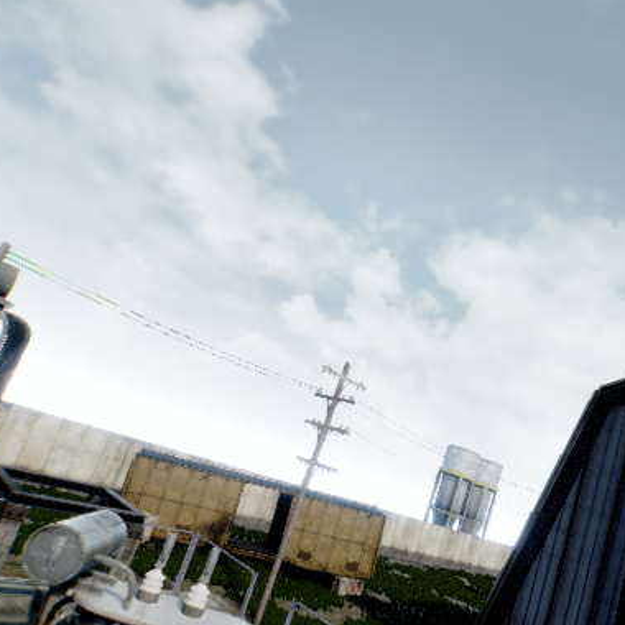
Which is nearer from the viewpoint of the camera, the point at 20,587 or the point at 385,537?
the point at 20,587

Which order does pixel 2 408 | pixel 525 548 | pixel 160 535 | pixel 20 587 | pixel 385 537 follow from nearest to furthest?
1. pixel 20 587
2. pixel 525 548
3. pixel 160 535
4. pixel 2 408
5. pixel 385 537

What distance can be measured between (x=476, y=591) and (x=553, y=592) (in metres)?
26.0

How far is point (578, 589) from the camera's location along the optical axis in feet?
51.2

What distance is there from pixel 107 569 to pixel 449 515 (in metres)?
54.7

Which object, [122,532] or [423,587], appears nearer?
[122,532]

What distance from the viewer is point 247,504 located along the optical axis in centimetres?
3441

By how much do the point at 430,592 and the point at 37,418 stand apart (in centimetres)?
2488

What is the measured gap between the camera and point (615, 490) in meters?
16.1

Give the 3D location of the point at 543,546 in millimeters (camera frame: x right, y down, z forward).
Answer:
(8181, 8315, 17027)

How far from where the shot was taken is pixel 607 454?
16857mm

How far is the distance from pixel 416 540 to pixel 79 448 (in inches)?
1192

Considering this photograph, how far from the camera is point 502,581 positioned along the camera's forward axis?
56.8 ft

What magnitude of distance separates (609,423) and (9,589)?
19107mm

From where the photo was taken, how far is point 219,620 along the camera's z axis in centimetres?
815

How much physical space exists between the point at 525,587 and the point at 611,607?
2.87 meters

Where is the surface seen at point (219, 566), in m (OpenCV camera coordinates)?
(-3.82, 10.81, 21.76)

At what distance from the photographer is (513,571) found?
17.4m

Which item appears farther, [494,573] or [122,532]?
[494,573]

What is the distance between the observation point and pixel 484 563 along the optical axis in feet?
170

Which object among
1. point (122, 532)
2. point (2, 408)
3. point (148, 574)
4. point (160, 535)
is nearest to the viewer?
point (148, 574)

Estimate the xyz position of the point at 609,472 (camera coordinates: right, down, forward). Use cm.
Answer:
(1021, 554, 1654)

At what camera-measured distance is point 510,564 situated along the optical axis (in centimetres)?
1735
